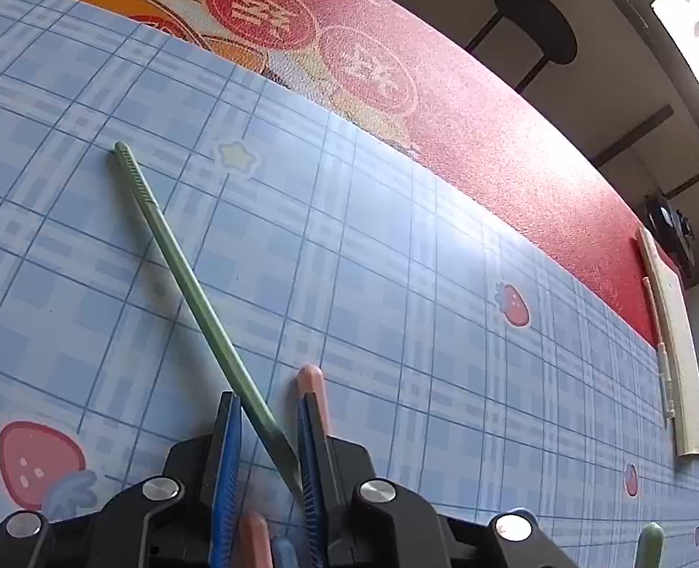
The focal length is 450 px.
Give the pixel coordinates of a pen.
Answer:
(664, 380)

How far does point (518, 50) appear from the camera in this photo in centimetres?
97.2

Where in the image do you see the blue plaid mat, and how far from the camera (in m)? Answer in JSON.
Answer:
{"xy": [52, 243], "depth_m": 0.113}

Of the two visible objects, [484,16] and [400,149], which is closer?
[400,149]

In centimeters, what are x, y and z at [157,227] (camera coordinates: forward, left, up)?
(13.1, 6.0, 1.8)

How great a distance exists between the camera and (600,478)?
233 millimetres

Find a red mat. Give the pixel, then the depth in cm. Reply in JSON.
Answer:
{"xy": [416, 46], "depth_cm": 30.9}

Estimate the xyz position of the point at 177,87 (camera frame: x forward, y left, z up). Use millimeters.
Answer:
(164, 68, 82)

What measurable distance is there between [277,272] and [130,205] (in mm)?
55

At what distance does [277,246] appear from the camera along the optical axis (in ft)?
0.524

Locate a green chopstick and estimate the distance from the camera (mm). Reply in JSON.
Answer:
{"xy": [190, 279], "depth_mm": 130}

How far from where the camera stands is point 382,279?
184 millimetres

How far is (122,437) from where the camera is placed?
10.5 centimetres

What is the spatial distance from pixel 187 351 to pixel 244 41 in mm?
162

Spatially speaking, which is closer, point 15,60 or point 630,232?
point 15,60

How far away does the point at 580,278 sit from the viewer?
30.6cm

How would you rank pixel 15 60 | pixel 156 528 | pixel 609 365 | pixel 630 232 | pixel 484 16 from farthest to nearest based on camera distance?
pixel 484 16 → pixel 630 232 → pixel 609 365 → pixel 15 60 → pixel 156 528

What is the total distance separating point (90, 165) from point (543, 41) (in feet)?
3.554

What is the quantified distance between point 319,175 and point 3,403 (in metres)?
0.147

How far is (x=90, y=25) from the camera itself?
0.495 ft

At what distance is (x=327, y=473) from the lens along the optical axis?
0.088 metres
